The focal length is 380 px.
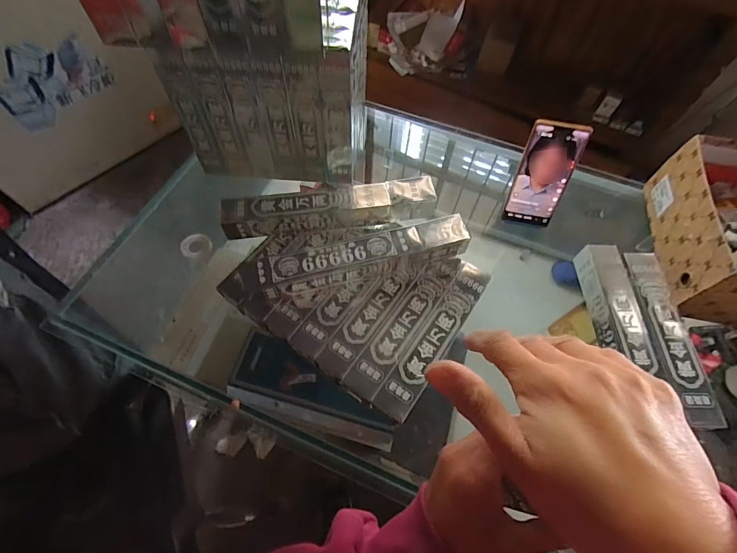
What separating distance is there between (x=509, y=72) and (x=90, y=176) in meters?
1.699

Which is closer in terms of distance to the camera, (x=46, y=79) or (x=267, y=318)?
(x=267, y=318)

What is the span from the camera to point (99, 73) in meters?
1.361

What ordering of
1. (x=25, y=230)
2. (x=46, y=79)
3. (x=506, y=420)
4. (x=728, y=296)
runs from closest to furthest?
(x=506, y=420) → (x=728, y=296) → (x=46, y=79) → (x=25, y=230)

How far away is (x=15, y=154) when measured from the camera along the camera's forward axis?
1374mm

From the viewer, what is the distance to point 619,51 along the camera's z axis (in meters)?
1.284

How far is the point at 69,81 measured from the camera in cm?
130.3

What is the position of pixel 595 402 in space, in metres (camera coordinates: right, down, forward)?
(0.104, 0.058, 0.175)

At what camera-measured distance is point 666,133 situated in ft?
4.088

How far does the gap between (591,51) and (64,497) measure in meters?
1.846

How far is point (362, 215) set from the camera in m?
0.536

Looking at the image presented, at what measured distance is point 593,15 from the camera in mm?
1250

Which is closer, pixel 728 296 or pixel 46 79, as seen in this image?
pixel 728 296

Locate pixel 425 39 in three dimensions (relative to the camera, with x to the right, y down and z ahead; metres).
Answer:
(0.206, -0.865, 1.393)

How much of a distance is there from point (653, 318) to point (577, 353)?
13.87 inches

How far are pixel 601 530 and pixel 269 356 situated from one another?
514mm

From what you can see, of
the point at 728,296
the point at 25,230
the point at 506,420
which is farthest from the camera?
the point at 25,230

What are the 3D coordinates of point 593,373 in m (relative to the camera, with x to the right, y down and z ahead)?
(0.110, 0.047, 0.188)

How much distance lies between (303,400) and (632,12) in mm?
1534

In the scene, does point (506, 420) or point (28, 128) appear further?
point (28, 128)

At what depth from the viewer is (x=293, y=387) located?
58.8 centimetres

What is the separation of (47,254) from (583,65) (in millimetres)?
2003

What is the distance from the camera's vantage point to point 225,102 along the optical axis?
51.2 centimetres
